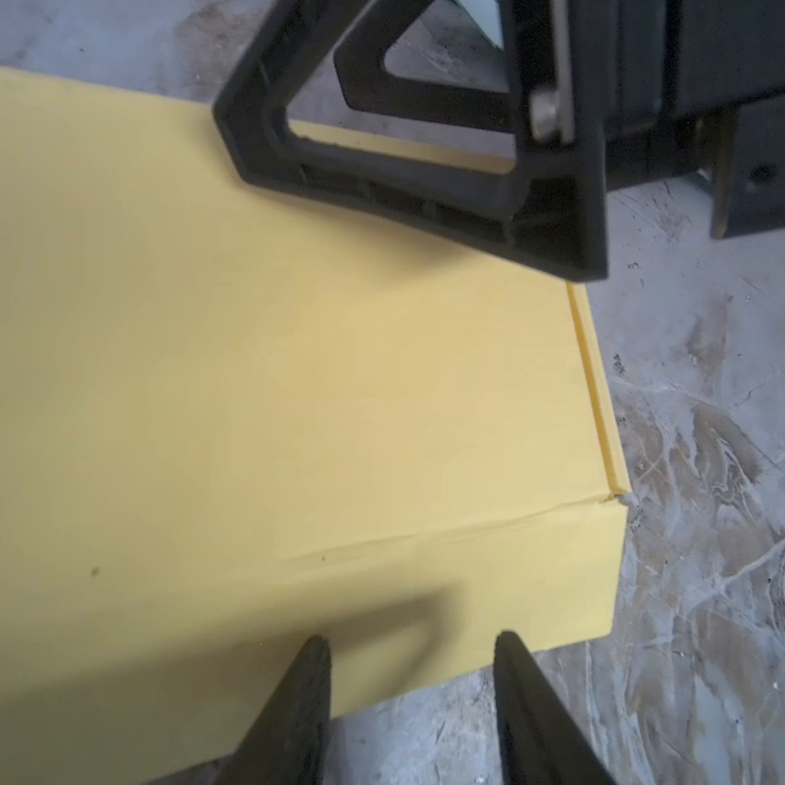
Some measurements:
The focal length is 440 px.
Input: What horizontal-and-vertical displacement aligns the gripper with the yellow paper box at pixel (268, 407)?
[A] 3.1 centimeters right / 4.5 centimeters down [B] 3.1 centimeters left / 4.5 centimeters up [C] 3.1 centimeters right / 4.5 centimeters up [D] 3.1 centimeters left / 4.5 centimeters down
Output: [B]
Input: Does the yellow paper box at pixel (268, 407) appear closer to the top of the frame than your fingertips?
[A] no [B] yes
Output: [B]
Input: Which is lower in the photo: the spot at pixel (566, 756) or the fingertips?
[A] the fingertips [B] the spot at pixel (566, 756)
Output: [B]
